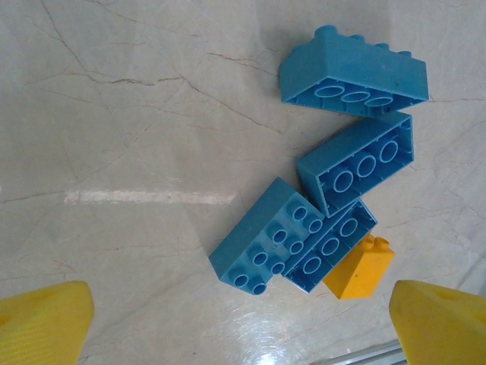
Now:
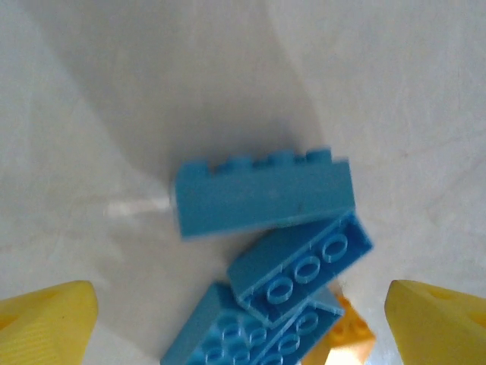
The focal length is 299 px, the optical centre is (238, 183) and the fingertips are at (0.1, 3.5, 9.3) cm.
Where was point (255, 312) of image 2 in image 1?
[322, 197]
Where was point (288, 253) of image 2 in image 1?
[360, 144]
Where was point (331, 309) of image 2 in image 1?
[371, 214]
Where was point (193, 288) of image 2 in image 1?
[262, 178]
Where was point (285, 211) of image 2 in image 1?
[388, 84]
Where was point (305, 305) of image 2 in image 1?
[355, 204]
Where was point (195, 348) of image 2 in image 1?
[261, 231]
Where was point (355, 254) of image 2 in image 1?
[399, 163]
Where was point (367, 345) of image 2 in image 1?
[387, 258]
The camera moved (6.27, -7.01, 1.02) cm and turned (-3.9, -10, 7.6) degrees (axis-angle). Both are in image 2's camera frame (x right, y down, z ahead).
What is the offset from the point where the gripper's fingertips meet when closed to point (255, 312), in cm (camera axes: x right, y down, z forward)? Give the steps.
Match in image 1: (322, 197)
Lens distortion: small
Corrected for the turn = (322, 197) rotated by (3.9, 10, -7.6) degrees = (382, 161)
Parallax in y = 161 - 312 = -151 px
Pixels from centre = 161 - 183 = -22 px
Depth = (focal length * move down - pixels from centre * move ahead) / parallax = (299 * (-7.01) - (-22) * 1.02) / (-151) = (-2095.99 - (-22.44)) / (-151) = -2073.55 / (-151) = 13.7 cm
Right of the camera = (x - centre x) * depth / focal length = (255 - 238) * 13.7 / 299 = 0.8 cm
Down from the camera = (y - centre y) * depth / focal length = (312 - 183) * 13.7 / 299 = 5.9 cm
From the fingertips = (right, down, depth) - fingertips = (0.8, 5.9, 13.7) - (0.1, 3.5, 9.3) = (0.7, 2.4, 4.4) cm
Between the fingers? no
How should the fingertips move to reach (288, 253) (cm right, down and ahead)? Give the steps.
Match in image 1: (360, 144)
Lens distortion: small
Corrected for the turn = (360, 144) rotated by (3.9, 10, -7.6) degrees = (420, 97)
Parallax in y = 97 - 253 = -156 px
Pixels from centre = 97 - 183 = -86 px
Depth = (focal length * move down - pixels from centre * move ahead) / parallax = (299 * (-7.01) - (-86) * 1.02) / (-156) = (-2095.99 - (-87.72)) / (-156) = -2008.27 / (-156) = 12.9 cm
Right of the camera = (x - centre x) * depth / focal length = (288 - 238) * 12.9 / 299 = 2.2 cm
Down from the camera = (y - centre y) * depth / focal length = (253 - 183) * 12.9 / 299 = 3.0 cm
From the fingertips = (right, down, depth) - fingertips = (2.2, 3.0, 12.9) - (0.1, 3.5, 9.3) = (2.1, -0.5, 3.6) cm
Between the fingers? no
